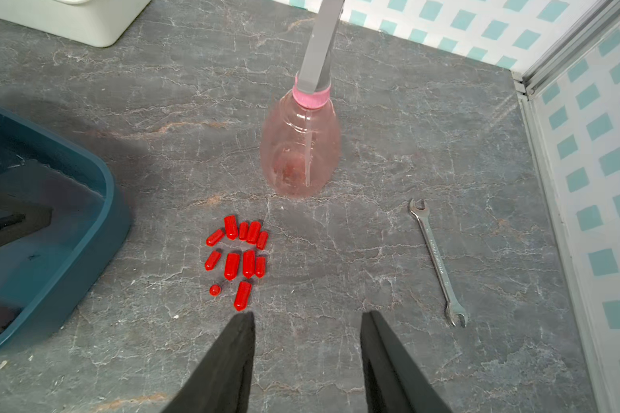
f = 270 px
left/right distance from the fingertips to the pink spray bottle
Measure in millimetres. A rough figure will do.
left 8 mm
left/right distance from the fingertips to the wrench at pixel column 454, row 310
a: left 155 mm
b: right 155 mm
b
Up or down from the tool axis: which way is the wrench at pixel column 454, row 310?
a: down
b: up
a
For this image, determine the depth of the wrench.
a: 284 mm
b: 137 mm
a
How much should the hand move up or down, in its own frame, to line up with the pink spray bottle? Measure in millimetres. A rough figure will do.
up 5 mm
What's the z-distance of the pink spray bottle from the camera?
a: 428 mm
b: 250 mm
b
